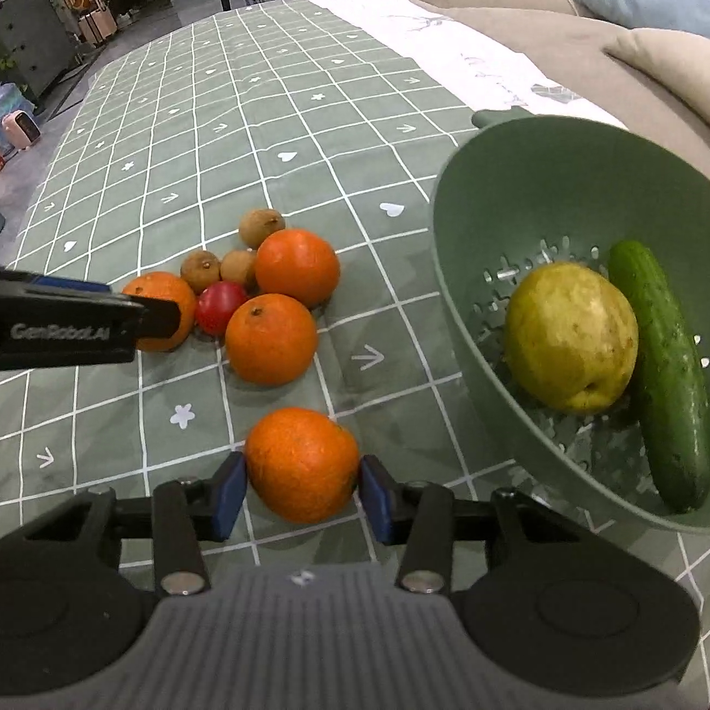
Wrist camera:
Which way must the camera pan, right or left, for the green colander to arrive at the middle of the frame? Right.
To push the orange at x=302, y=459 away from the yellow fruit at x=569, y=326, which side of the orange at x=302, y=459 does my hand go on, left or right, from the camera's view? Right.
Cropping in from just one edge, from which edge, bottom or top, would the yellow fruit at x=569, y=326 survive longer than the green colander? Top.
